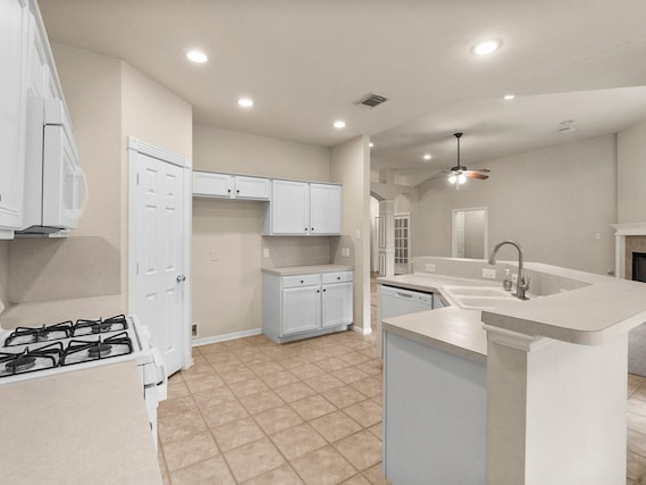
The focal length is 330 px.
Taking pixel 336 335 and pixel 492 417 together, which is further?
pixel 336 335

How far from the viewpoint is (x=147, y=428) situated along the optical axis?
747 mm

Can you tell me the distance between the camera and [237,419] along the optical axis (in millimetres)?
2353

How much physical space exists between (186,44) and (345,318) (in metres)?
3.39

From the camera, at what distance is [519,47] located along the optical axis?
86.2 inches

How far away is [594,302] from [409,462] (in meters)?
1.02

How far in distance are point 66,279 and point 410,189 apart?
7136 millimetres

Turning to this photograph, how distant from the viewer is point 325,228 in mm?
4507

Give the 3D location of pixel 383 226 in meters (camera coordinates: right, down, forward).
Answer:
(1.48, -0.38, 7.96)

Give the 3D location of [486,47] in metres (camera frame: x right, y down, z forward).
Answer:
(1.12, -1.33, 2.21)

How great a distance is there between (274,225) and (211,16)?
95.7 inches

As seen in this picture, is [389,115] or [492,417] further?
[389,115]

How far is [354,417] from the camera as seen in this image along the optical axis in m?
2.34

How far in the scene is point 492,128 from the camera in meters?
4.67

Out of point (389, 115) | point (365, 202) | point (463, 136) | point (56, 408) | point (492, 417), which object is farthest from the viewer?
point (463, 136)

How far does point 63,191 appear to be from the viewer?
1160 mm

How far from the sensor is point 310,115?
3576mm

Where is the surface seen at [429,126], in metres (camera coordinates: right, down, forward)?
(1.51, -1.62, 4.56)

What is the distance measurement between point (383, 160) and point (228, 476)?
5964 millimetres

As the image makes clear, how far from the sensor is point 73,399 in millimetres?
895

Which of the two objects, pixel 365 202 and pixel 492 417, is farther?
pixel 365 202

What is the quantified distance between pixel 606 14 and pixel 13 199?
9.52 ft

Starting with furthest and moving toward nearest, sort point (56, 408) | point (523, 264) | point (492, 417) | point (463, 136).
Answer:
point (463, 136) > point (523, 264) > point (492, 417) > point (56, 408)
